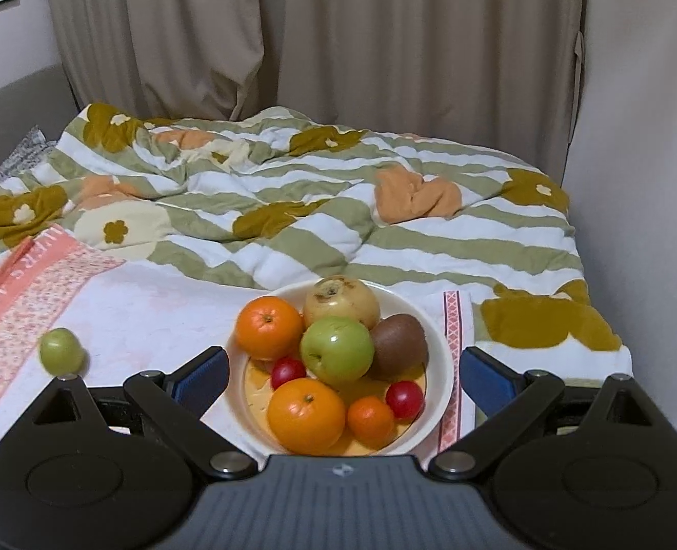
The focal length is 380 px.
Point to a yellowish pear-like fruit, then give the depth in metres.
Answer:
(342, 301), 0.326 metres

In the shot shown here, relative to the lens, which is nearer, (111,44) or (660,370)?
(660,370)

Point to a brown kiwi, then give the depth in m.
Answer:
[398, 344], 0.310 m

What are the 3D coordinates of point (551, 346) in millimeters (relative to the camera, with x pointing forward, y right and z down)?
(460, 290, 100)

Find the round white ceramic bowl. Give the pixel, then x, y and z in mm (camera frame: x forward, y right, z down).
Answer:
(438, 349), at (326, 88, 66)

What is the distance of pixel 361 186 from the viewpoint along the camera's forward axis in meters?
0.854

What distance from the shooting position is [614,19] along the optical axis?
0.658 meters

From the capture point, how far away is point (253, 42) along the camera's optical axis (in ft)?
3.681

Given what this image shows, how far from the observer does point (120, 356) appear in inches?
13.84

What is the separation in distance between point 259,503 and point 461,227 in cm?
84.4

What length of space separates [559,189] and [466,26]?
24.69 inches

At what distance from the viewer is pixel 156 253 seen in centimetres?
77.6

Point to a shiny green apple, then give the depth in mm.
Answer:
(337, 349), 274 mm

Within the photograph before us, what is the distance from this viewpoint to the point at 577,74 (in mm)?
920

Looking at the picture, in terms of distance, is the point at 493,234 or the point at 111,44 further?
the point at 111,44

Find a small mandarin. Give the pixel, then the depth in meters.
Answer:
[370,420], 0.270 meters

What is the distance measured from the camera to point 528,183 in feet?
3.161

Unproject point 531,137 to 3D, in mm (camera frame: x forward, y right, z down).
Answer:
(1244, 727, -512)

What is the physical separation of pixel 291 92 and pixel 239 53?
267mm

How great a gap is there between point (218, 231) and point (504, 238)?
2.060 feet

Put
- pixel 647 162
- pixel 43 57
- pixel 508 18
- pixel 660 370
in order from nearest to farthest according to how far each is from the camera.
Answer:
pixel 660 370
pixel 647 162
pixel 508 18
pixel 43 57

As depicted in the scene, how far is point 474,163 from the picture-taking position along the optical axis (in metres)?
1.054
